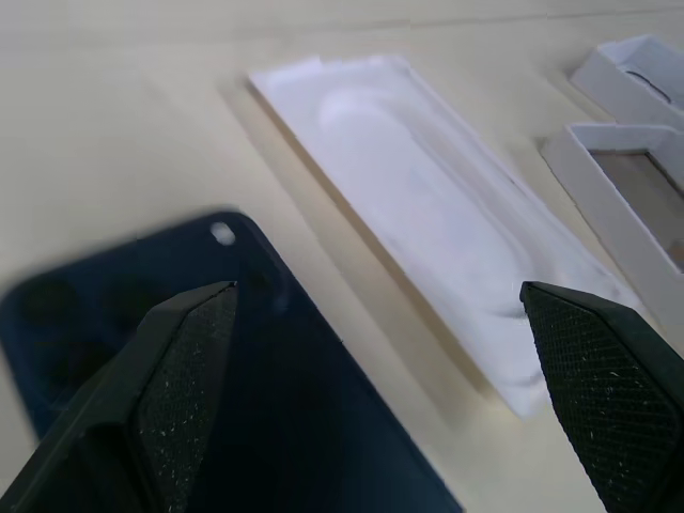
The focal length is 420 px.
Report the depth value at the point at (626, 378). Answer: About 6.5 centimetres.
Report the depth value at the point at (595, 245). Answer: About 24.1 centimetres.
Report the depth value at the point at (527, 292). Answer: About 10.1 centimetres.
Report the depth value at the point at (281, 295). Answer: About 15.1 centimetres.
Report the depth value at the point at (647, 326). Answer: About 7.1 centimetres.
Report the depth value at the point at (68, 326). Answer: About 12.5 centimetres.
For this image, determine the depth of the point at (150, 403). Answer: Looks like 5.9 centimetres.
